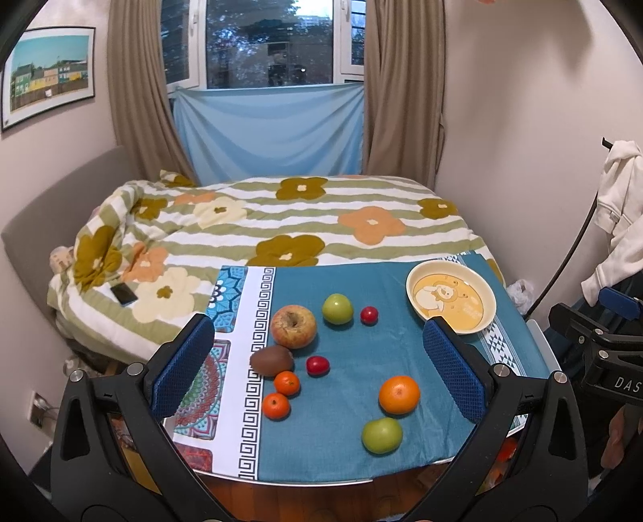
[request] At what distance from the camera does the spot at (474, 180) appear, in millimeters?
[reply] About 1129 mm.
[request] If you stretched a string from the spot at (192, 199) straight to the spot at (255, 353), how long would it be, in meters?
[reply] About 1.077 m.
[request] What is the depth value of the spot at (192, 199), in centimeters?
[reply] About 115.7 cm.
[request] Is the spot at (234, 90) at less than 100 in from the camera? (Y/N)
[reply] Y.
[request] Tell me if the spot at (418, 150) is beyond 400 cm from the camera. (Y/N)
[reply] N.
